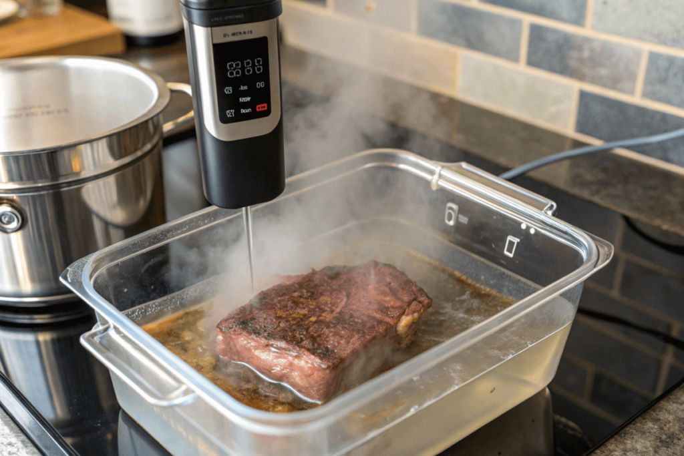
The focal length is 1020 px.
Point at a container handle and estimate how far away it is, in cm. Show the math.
Pixel: (499, 185)
Edges: (439, 163), (557, 208)
Size in pixels = sqrt((557 - 439)**2 + (208 - 163)**2) = 126 px
Real size ~ 9.7 cm
Depth = focal length * real size / size in pixels = 1020 * 9.7 / 126 = 78.5 cm
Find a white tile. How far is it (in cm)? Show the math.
Pixel: (516, 91)
Edges: (459, 72), (570, 109)
Size in pixels = sqrt((570 - 459)**2 + (109 - 72)**2) = 117 px
Real size ~ 12.2 cm
Depth = focal length * real size / size in pixels = 1020 * 12.2 / 117 = 106.4 cm
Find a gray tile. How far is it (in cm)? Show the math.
Pixel: (583, 58)
Edges: (530, 43), (635, 72)
Size in pixels = sqrt((635 - 530)**2 + (72 - 43)**2) = 109 px
Real size ~ 10.5 cm
Depth = focal length * real size / size in pixels = 1020 * 10.5 / 109 = 98.3 cm
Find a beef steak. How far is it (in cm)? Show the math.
Pixel: (325, 326)
Edges: (219, 353), (430, 300)
Size in pixels = sqrt((430 - 219)**2 + (353 - 300)**2) = 218 px
Real size ~ 15.2 cm
Depth = focal length * real size / size in pixels = 1020 * 15.2 / 218 = 71.1 cm
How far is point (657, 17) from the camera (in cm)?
91.2
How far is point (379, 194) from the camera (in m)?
0.853
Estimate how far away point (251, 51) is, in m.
0.632
